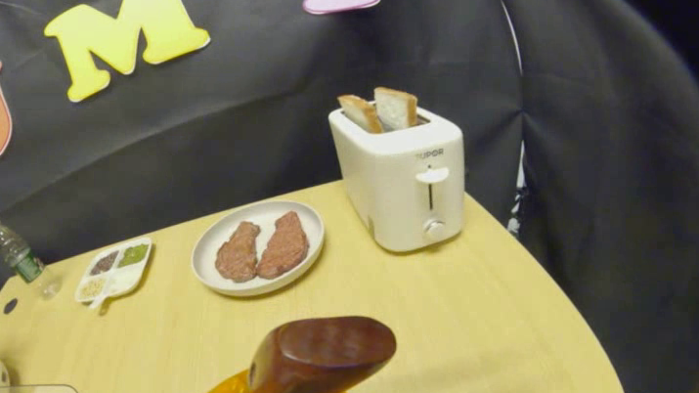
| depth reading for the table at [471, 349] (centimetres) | 26.9 |
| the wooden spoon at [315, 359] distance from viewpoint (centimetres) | 6.0 |
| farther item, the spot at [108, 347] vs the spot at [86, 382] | spot at [108, 347] |
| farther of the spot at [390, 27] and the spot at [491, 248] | spot at [390, 27] |
